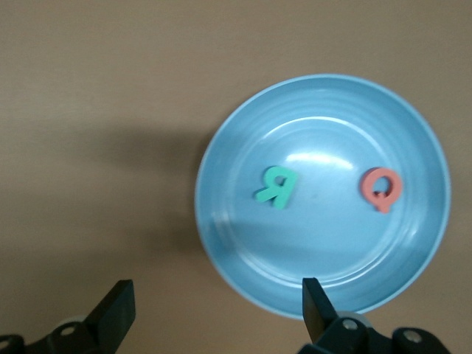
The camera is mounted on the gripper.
gripper advance to level with the blue plate at pixel <222, 244> (cm): 7.6
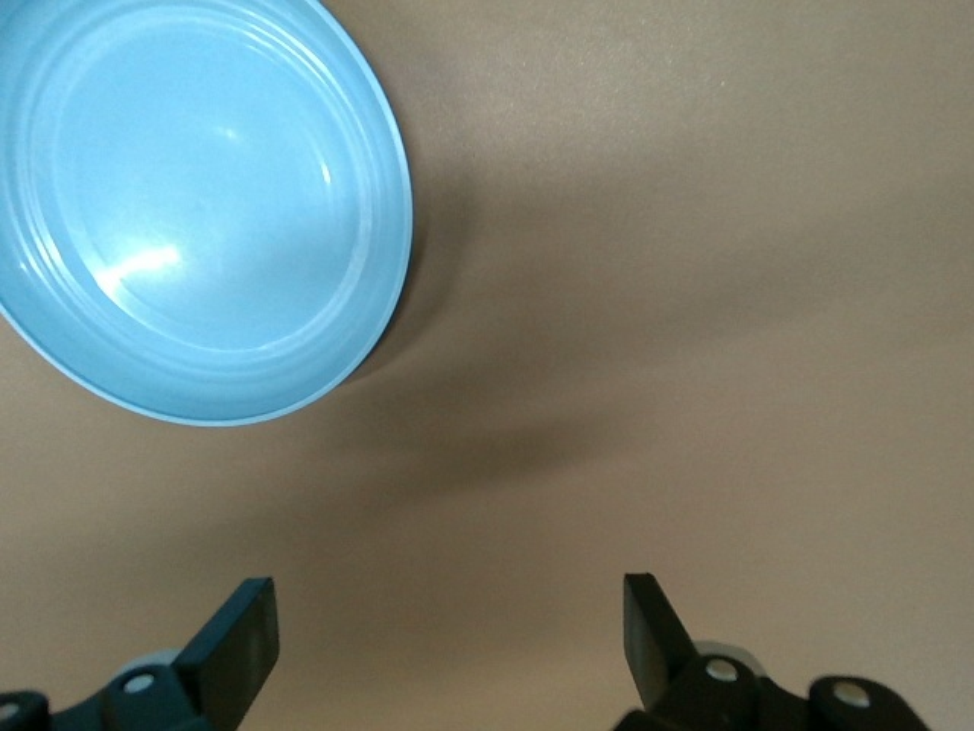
gripper advance to level with the blue plate at pixel <198, 215> (cm): 11.2
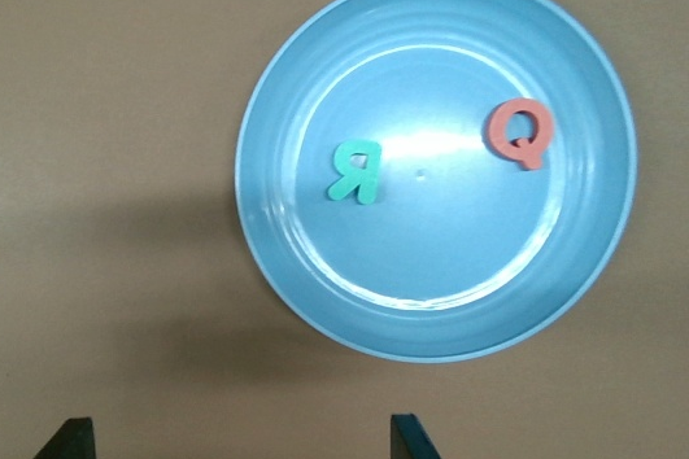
gripper advance to level with the blue plate at pixel <443, 263> (cm): 11.5
